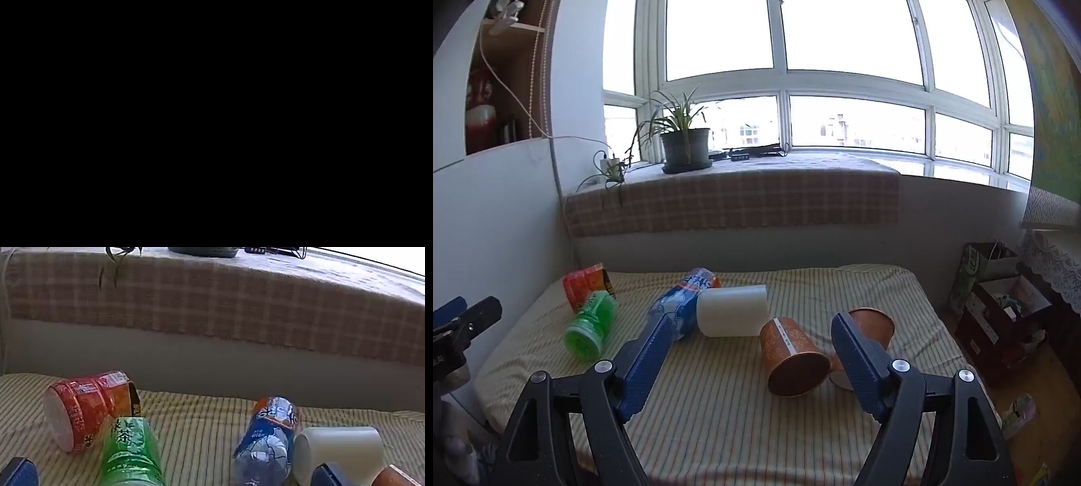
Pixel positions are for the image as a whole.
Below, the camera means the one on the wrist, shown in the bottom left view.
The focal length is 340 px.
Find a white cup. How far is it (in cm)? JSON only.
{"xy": [337, 451], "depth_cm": 32.4}
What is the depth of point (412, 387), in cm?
58.6
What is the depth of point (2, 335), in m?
0.614
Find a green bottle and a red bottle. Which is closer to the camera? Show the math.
Green bottle: at (131, 476), depth ≈ 27.8 cm
Red bottle: at (87, 410), depth ≈ 35.1 cm
Compare the depths: 27.8 < 35.1
Closer: green bottle
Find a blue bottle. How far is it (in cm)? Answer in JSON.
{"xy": [266, 446], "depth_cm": 32.2}
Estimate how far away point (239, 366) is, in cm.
60.1
